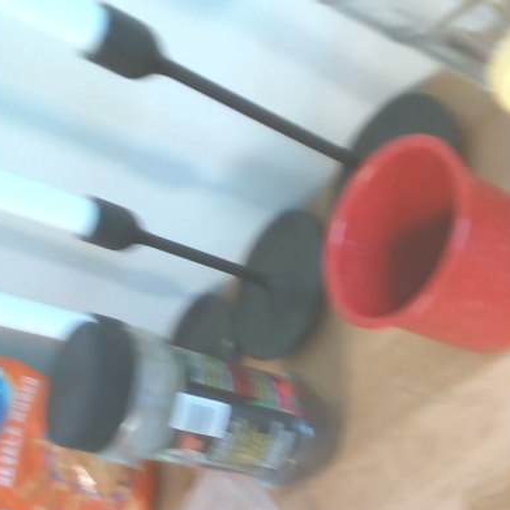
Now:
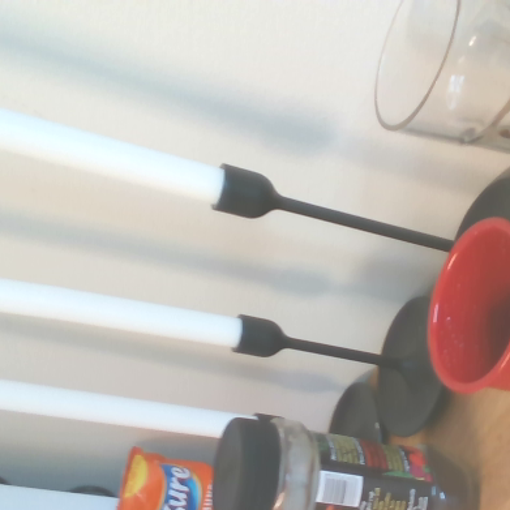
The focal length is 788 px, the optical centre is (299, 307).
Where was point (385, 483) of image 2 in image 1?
[251, 413]
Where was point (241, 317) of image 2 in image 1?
[96, 201]
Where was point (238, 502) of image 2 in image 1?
[81, 421]
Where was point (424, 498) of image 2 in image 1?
[291, 433]
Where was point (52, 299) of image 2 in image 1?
out of view
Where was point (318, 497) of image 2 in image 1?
[177, 423]
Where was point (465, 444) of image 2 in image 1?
[331, 375]
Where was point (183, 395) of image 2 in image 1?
[3, 283]
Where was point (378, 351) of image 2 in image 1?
[243, 262]
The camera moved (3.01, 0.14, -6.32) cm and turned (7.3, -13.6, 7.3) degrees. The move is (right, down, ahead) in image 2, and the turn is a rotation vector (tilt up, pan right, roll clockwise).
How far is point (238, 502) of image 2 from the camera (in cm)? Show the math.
Match in image 1: (81, 421)
Lens distortion: small
With the camera's turn undone = (81, 421) rotated by (-7.3, 13.6, -7.3) degrees = (292, 535)
Shift in x = 292 - 238 = 54 px
Pixels from centre = 292 - 299 = -7 px
Depth = (focal length * move right - pixels from centre * move ahead) / shift = (788 * 3.01 - (-7) * (-6.32)) / 54 = (2371.88 - 44.24) / 54 = 2327.64 / 54 = 43.1 cm
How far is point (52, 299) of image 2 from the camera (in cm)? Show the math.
Match in image 1: out of view, so can't triangulate
Depth by eye: about 51.1 cm
